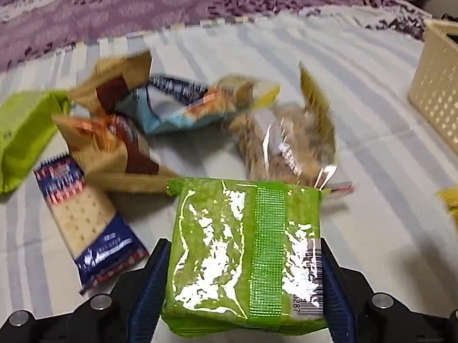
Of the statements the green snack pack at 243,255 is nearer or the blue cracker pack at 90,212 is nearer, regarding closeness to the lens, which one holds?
the green snack pack is nearer
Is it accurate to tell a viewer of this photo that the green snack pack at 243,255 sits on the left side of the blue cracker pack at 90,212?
no
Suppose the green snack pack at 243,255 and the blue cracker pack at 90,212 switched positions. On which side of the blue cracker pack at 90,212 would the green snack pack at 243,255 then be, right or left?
left
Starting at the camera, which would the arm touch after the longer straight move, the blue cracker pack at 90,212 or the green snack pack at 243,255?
the blue cracker pack
